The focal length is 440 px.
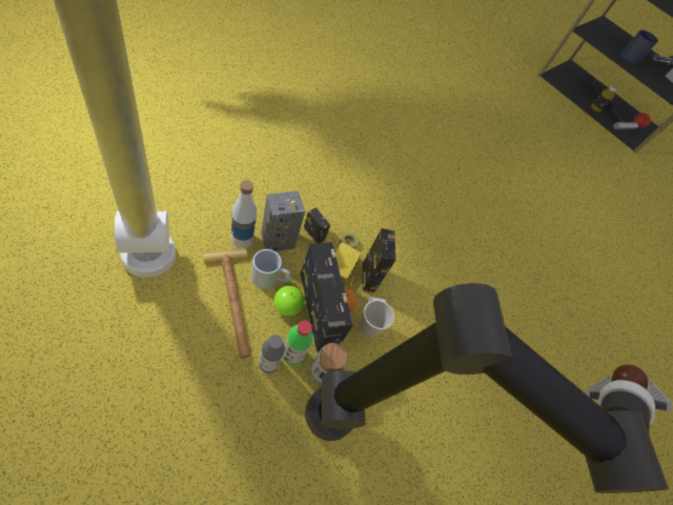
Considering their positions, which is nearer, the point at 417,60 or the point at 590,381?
the point at 590,381

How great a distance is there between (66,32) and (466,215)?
1185 millimetres

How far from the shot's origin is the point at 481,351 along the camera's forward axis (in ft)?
1.784

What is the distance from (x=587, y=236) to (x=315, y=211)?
38.48 inches

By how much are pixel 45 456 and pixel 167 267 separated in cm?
45.7

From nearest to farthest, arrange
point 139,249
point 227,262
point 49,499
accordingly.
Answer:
point 49,499 < point 139,249 < point 227,262

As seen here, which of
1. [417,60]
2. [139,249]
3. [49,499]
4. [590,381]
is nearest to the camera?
[49,499]

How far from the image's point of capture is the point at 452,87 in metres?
1.823

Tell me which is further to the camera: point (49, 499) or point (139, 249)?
point (139, 249)

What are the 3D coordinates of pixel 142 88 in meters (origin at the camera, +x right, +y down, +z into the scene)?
(-0.624, -0.526, 1.430)

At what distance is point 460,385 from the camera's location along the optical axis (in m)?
1.136

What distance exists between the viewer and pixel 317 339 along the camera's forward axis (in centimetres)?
108.3

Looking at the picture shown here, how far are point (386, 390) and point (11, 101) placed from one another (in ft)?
4.395

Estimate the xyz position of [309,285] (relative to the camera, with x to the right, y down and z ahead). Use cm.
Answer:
(-6.7, 8.3, 111.3)

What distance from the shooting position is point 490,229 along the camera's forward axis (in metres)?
1.449

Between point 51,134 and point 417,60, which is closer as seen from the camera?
point 51,134

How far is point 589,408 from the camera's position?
59.7cm

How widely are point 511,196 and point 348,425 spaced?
103.9 centimetres

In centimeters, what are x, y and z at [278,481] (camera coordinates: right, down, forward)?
(-12.2, 47.9, 93.0)

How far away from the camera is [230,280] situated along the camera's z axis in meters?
1.118

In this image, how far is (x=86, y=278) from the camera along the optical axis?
41.90 inches

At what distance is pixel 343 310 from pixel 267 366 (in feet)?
0.697

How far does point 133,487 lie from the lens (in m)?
0.867
